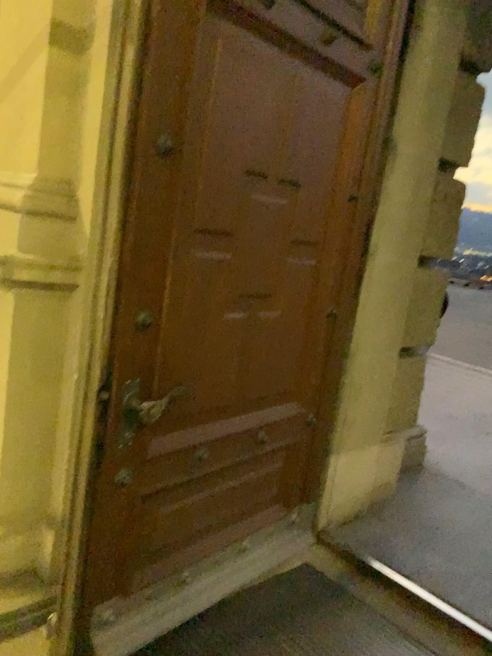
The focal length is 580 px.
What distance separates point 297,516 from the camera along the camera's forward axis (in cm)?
285

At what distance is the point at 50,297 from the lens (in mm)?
2283

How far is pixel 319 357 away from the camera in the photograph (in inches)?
105

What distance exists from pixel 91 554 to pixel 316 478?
4.33 ft

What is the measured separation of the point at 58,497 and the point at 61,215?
1.18 metres

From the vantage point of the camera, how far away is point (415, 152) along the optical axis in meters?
2.81

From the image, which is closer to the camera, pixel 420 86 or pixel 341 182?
pixel 341 182

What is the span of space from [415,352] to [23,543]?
2.29m

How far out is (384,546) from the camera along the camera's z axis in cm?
298

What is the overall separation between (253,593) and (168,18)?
86.1 inches

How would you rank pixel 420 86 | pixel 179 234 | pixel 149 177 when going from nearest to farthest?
pixel 149 177, pixel 179 234, pixel 420 86

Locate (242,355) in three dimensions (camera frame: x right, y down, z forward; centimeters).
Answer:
(-1, 10, 223)

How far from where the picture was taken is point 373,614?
8.15ft

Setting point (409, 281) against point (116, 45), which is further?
point (409, 281)

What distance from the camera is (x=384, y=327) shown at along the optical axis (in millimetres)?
2979

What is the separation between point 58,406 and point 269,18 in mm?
1684

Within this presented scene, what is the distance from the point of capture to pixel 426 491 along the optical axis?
148 inches

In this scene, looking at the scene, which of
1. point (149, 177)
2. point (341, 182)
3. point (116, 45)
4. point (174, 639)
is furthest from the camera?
point (341, 182)

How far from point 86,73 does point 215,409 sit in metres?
1.37

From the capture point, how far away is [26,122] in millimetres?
2289

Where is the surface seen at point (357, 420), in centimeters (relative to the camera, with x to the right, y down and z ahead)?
(58, 48, 304)

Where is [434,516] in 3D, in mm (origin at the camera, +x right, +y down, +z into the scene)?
(1104, 1107, 3418)

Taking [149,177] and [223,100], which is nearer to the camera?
[149,177]
